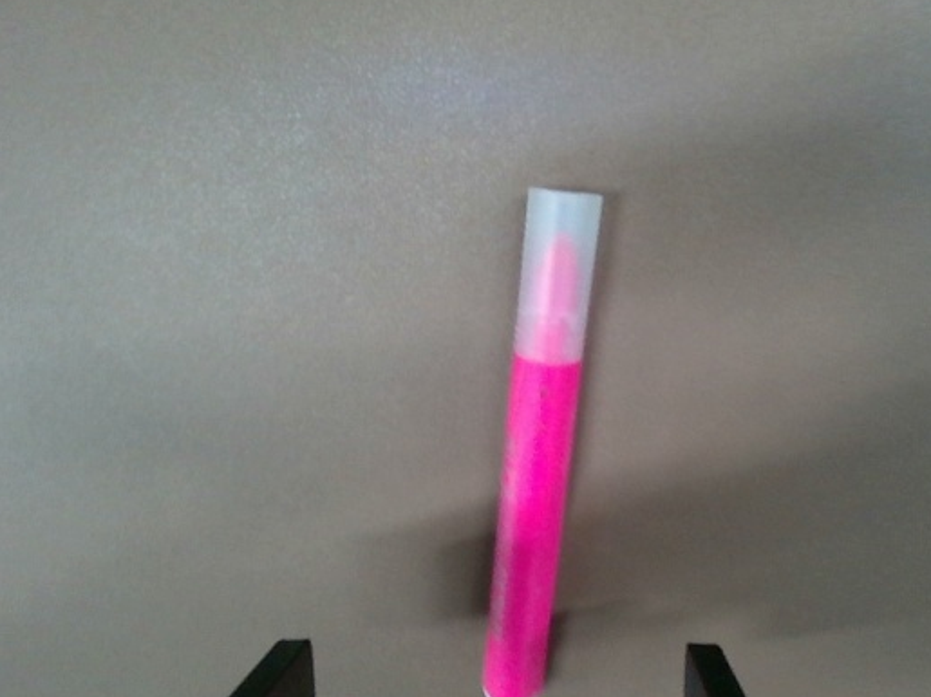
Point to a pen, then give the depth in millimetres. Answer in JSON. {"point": [532, 502], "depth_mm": 164}
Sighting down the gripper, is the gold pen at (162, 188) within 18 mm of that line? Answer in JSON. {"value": null}
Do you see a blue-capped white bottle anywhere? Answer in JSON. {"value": false}
